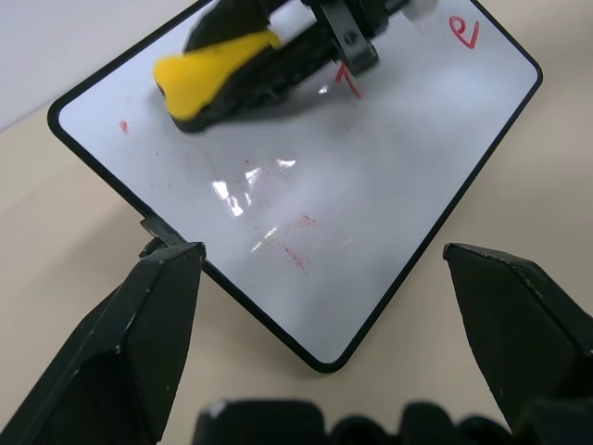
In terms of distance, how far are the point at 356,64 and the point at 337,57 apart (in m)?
0.011

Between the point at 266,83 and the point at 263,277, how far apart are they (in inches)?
3.41

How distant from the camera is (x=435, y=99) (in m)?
0.213

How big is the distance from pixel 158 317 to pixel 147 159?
111 millimetres

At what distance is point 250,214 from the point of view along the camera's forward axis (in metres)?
0.173

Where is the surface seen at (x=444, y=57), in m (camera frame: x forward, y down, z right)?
(0.222, -0.102, 0.090)

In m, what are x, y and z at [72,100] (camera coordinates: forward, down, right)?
(0.158, -0.054, -0.098)

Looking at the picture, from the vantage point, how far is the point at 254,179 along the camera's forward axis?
0.581 feet

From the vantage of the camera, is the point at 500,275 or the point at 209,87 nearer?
the point at 500,275

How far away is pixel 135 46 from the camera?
0.175m

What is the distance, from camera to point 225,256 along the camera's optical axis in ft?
0.541

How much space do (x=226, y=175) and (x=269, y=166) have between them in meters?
0.022

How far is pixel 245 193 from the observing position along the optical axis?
0.174m

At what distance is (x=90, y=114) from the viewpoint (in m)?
0.159

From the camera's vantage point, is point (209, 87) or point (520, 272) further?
point (209, 87)

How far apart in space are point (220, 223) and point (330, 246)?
54mm

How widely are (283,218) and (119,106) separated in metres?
0.090

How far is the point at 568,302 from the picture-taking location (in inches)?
2.62

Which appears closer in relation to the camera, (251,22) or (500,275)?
(500,275)

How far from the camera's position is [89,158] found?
15.5cm

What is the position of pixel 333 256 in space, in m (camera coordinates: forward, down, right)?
(0.179, 0.016, 0.018)
